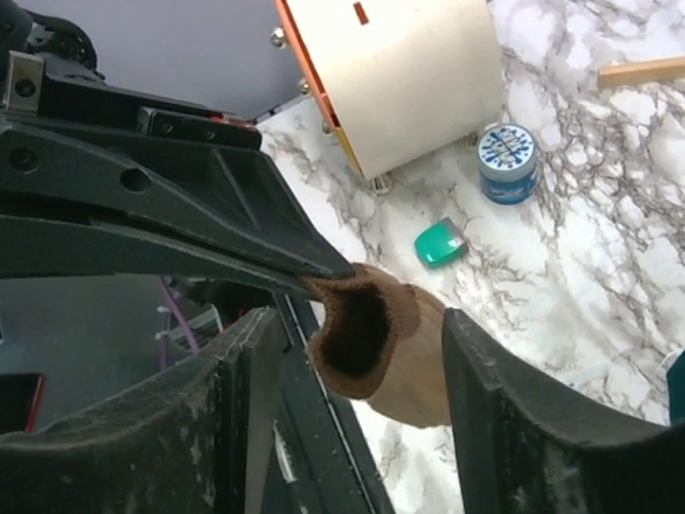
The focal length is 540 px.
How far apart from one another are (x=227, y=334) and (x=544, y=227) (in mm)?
530

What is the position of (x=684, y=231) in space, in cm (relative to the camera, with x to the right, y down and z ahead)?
(36.0, -2.7, 53.7)

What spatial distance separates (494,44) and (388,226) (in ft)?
0.808

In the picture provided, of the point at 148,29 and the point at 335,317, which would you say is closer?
the point at 335,317

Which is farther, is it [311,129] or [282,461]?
[311,129]

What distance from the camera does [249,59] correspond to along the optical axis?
749 mm

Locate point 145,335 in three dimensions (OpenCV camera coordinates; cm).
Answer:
(-24.6, 9.8, 68.9)

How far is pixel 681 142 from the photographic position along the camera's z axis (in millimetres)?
577

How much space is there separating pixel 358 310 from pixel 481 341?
0.239 ft

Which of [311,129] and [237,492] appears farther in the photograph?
[311,129]

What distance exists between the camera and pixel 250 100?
0.806 m

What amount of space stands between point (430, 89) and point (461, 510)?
401 mm

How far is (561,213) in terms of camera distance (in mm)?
588

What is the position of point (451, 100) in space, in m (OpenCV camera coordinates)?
(0.108, -0.154, 0.520)

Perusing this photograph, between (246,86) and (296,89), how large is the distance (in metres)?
0.077

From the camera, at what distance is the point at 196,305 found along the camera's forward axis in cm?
68.4

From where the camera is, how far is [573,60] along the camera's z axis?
2.186 feet

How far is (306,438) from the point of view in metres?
0.575

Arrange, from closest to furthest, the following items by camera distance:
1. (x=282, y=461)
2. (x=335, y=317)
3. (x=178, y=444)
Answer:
(x=178, y=444), (x=335, y=317), (x=282, y=461)

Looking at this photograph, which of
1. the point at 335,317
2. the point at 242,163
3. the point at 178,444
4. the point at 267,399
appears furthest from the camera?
the point at 242,163

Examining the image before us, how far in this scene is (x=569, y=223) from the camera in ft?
1.905

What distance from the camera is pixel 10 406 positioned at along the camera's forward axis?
2.309ft

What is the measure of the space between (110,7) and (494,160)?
475 millimetres
